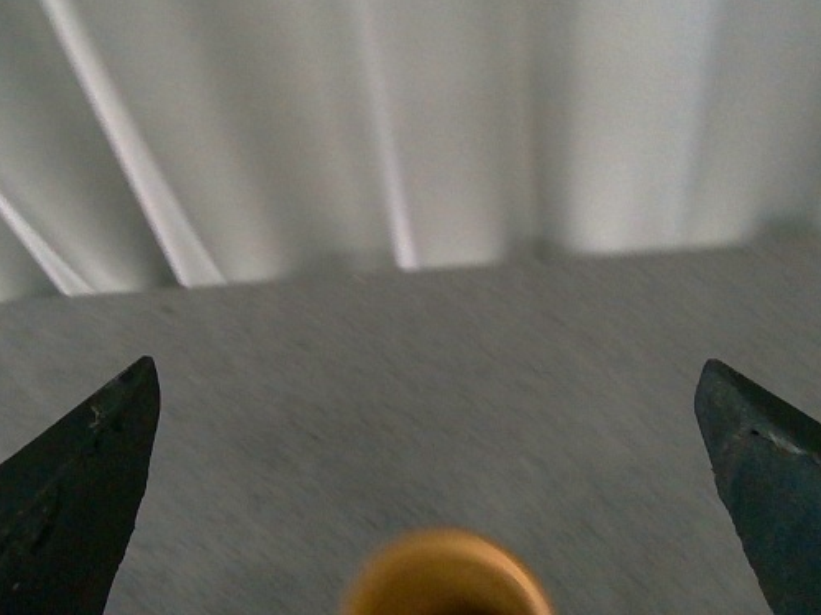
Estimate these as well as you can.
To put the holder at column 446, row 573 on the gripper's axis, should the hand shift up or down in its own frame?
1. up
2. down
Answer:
2
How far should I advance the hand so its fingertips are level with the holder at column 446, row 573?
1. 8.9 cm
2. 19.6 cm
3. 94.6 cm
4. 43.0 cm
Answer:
1
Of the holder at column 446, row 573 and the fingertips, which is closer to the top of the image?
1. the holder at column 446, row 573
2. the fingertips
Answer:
2
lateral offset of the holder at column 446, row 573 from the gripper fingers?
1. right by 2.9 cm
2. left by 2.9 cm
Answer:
1
